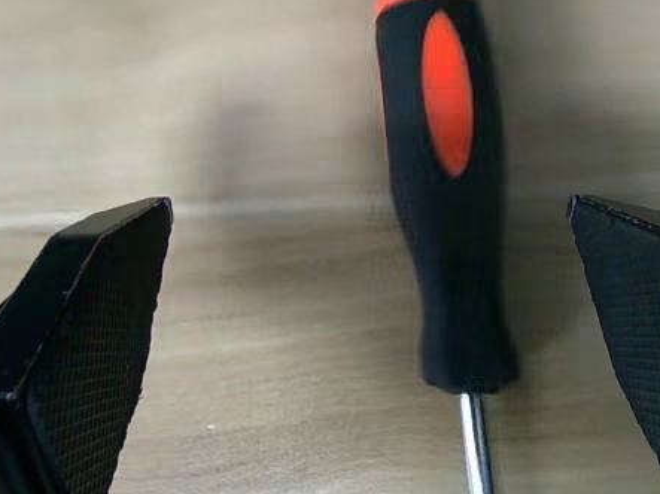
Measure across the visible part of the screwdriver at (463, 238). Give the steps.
Actual size ~ 2.0 cm
Opposite edges: (408, 244), (501, 235)
Size in the image = sqrt((501 - 408)**2 + (244 - 235)**2) = 93 px
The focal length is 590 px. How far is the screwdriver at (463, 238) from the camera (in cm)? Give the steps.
Distance from the camera = focal length * actual size / size in the image = 590 * 2.0 / 93 = 12.7 cm
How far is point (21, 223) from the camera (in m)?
0.141
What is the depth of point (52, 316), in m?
0.064
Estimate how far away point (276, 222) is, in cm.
13.4
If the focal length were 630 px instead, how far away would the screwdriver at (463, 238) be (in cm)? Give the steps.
Distance from the camera = focal length * actual size / size in the image = 630 * 2.0 / 93 = 13.5 cm
